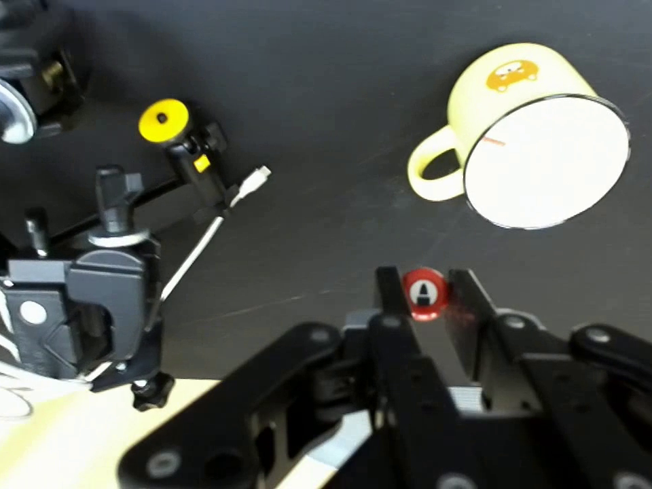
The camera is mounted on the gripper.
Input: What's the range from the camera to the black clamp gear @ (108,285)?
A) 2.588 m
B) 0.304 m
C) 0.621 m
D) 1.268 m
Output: B)
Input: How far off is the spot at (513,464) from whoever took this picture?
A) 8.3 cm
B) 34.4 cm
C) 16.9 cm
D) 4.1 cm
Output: A)
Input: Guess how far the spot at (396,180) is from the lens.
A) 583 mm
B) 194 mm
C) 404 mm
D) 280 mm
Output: C)
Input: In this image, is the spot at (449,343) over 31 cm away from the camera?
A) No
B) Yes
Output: B)
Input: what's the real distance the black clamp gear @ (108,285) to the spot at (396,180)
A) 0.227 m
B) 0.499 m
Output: A)
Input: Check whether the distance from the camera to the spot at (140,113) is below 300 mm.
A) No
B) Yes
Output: A)
